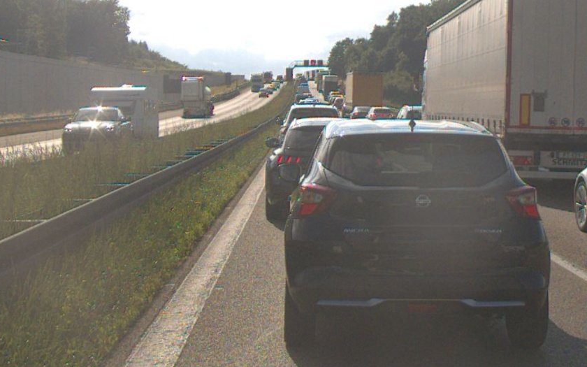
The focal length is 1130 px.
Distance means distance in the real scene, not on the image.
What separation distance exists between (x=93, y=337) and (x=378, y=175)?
2083 millimetres

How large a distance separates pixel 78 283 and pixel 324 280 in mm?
1811

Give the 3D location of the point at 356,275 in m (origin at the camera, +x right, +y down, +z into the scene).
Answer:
(0.39, 0.55, 7.06)

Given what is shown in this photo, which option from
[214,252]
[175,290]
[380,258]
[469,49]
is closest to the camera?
[380,258]

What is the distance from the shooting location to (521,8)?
20906 millimetres

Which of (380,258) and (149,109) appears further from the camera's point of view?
(149,109)

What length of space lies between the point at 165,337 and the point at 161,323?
585mm

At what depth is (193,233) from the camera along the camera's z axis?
13.3m

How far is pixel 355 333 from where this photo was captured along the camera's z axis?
7596 mm

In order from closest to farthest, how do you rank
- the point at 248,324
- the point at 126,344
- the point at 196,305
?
the point at 126,344 → the point at 248,324 → the point at 196,305

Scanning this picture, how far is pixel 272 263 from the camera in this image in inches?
460

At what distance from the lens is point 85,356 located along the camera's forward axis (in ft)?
21.6

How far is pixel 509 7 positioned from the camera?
2025cm

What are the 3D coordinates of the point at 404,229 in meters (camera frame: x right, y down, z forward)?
(0.69, 0.28, 7.05)

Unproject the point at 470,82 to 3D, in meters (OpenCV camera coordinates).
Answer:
(4.04, -2.18, 25.54)

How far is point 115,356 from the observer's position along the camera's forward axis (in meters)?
7.30

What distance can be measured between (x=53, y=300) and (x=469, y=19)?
65.3ft

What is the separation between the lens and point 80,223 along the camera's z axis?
956cm

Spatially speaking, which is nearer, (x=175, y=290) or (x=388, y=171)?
(x=388, y=171)

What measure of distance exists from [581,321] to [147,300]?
10.9ft

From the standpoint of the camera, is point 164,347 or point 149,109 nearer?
point 164,347

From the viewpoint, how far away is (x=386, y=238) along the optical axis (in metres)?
7.05

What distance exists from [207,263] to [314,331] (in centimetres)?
447
